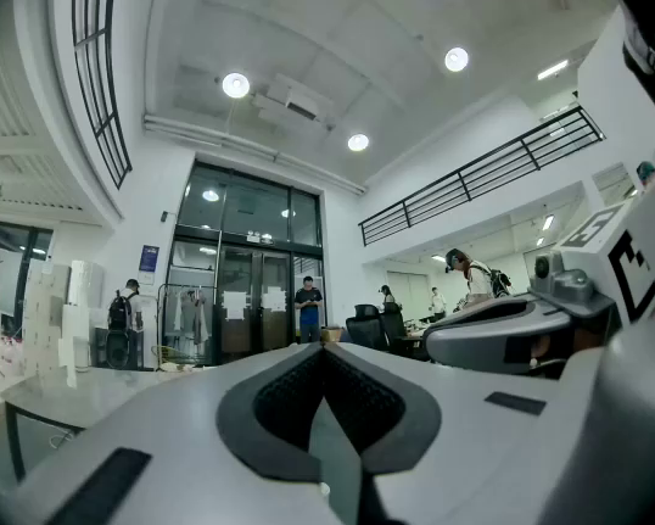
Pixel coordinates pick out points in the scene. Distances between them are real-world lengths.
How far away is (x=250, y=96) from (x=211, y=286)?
13.210 feet

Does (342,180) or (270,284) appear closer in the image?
(270,284)

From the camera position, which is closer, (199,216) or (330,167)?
(199,216)

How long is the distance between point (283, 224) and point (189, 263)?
235.2 centimetres

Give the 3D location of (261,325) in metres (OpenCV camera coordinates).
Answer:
(-1.350, 1.309, 3.543)

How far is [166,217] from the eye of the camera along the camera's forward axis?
8.524 feet

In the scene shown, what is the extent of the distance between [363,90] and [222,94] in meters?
3.290

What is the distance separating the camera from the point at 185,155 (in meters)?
2.993

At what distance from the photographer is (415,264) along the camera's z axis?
277.91 inches

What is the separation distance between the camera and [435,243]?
3971 millimetres

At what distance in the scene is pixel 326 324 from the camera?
14.303 feet

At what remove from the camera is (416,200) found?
13.349 ft

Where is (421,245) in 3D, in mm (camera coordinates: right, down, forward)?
(2227, -389, 4063)

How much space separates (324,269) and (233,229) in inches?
94.63

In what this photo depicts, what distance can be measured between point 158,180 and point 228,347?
3535 millimetres

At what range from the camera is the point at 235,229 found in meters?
3.728

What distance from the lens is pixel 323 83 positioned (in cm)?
301.8

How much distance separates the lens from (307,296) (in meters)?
3.402

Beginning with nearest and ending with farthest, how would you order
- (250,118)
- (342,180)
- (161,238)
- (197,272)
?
(161,238), (197,272), (250,118), (342,180)

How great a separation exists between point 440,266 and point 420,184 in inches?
171.13

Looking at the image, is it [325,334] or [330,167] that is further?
[330,167]

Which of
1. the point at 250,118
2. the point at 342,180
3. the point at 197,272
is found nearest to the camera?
the point at 197,272

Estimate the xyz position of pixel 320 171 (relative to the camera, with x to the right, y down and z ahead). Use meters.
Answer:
(-0.173, -2.476, 4.631)
